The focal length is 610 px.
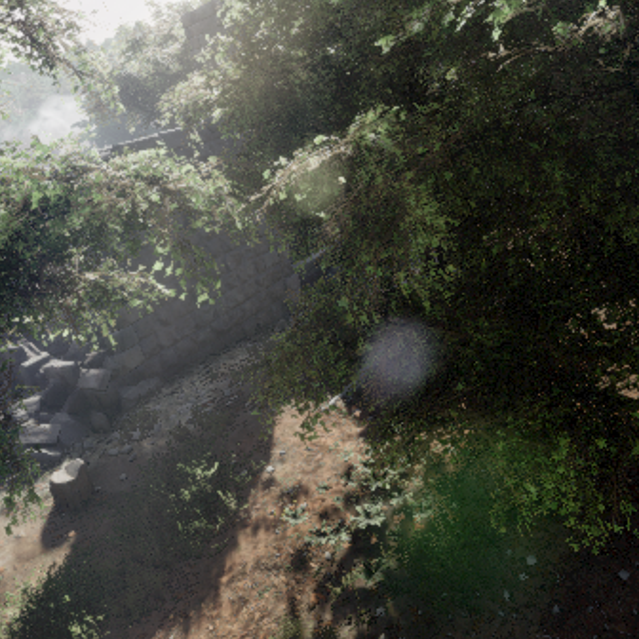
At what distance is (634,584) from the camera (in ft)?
22.2

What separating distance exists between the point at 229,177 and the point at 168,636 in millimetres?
5329

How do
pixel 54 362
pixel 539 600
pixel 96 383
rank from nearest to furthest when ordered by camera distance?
pixel 539 600 → pixel 96 383 → pixel 54 362

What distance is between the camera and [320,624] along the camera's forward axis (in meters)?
7.16

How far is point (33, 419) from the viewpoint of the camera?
11831 millimetres

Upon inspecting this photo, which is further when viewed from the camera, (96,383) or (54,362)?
(54,362)

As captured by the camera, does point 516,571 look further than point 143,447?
No

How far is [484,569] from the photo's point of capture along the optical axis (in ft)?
23.9

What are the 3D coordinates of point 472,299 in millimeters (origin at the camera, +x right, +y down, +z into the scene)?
(1653, -246, 6456)

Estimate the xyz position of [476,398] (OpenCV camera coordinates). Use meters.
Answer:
(1.17, 0.56, 4.52)

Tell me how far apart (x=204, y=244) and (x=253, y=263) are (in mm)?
1561

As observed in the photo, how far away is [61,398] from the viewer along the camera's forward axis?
1216cm

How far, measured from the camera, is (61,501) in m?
9.64

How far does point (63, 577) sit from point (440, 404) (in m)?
5.69

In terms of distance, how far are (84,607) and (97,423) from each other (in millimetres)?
3875

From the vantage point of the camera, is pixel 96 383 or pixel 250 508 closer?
pixel 250 508

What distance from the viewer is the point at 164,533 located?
8.48 meters

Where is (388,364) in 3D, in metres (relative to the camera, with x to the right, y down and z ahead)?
(1.29, 0.75, 11.21)

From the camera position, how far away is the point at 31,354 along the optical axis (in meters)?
13.2

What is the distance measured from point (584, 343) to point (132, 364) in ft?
30.0

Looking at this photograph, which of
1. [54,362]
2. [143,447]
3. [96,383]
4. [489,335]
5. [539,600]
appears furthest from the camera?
[54,362]

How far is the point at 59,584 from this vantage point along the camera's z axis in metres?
7.72

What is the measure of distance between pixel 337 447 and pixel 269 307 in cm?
628
